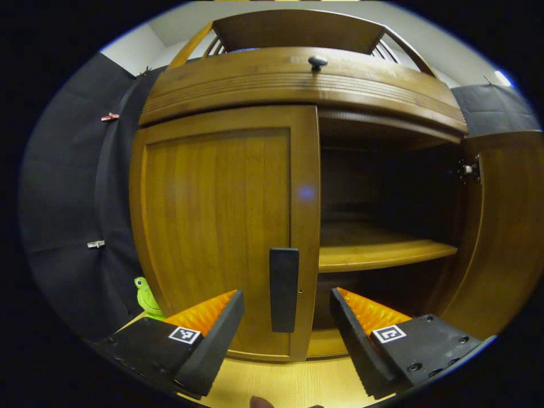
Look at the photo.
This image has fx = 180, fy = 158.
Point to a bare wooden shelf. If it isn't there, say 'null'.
<383, 252>
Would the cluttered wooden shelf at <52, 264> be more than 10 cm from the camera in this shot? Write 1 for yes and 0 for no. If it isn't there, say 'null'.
null
